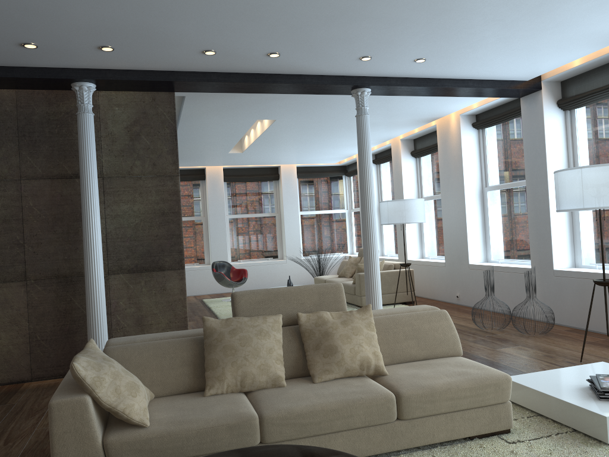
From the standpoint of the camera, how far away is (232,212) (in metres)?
13.0

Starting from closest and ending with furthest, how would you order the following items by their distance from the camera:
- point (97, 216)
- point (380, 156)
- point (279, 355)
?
point (279, 355), point (97, 216), point (380, 156)

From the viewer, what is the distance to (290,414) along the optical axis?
2797mm

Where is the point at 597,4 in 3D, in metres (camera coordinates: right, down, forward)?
(2.35, -1.80, 4.24)

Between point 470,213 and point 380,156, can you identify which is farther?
point 380,156

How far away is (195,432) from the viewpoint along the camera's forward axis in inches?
104

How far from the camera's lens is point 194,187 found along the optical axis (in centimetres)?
1274

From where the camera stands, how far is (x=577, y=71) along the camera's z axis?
6139 millimetres

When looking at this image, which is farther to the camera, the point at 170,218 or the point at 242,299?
the point at 170,218

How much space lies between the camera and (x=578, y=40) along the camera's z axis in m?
5.07

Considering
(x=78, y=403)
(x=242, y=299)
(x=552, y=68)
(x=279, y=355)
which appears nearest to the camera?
(x=78, y=403)

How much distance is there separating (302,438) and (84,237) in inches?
130

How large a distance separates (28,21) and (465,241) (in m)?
6.53

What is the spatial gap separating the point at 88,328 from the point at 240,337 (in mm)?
2577

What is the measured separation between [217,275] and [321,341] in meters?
7.51

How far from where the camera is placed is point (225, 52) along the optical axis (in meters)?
4.82

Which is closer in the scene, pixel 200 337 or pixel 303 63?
pixel 200 337

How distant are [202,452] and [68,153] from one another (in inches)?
150

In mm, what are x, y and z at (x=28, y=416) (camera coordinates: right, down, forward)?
(-2158, 1474, 4129)

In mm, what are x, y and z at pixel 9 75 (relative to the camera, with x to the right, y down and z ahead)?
(-2705, -1400, 4841)

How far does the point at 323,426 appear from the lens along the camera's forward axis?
284cm

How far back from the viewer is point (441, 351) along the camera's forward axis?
364 centimetres

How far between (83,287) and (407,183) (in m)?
6.59
